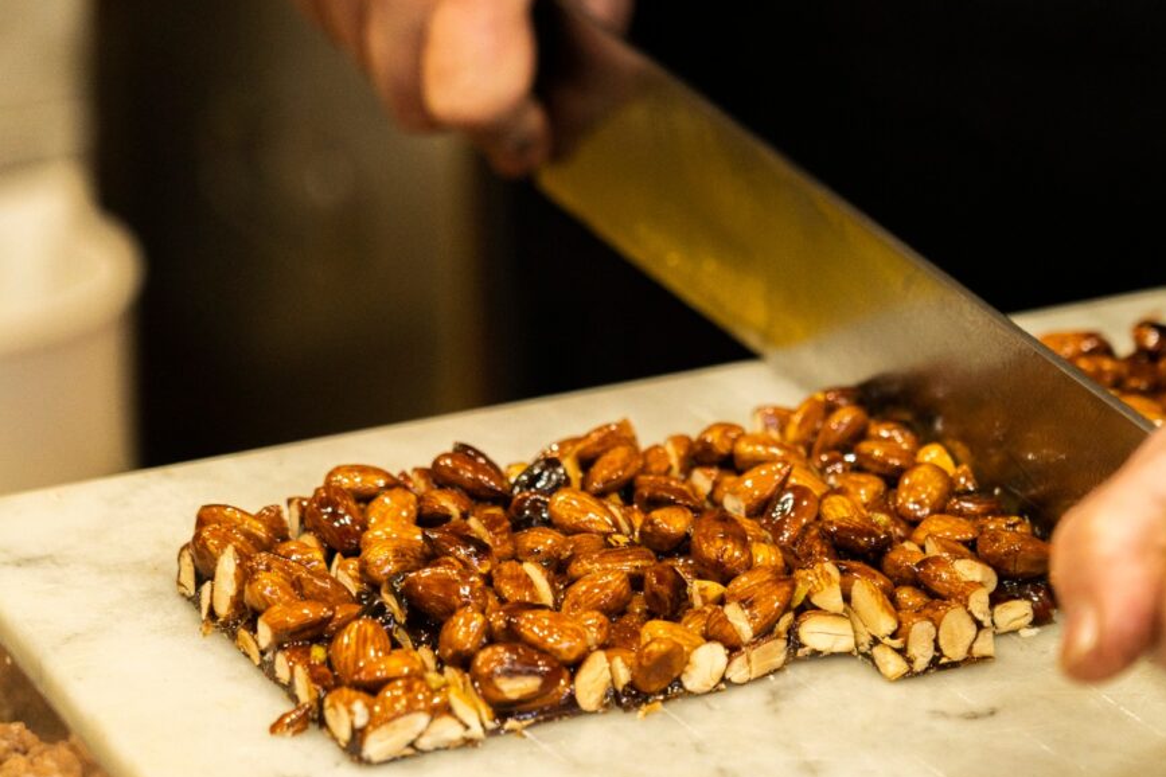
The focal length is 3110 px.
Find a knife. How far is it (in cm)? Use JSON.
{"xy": [811, 270], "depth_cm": 93.2}
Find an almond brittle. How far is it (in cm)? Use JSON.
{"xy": [609, 571], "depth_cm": 79.2}
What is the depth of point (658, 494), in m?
0.838
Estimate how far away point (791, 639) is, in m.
0.792
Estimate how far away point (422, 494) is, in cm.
82.8
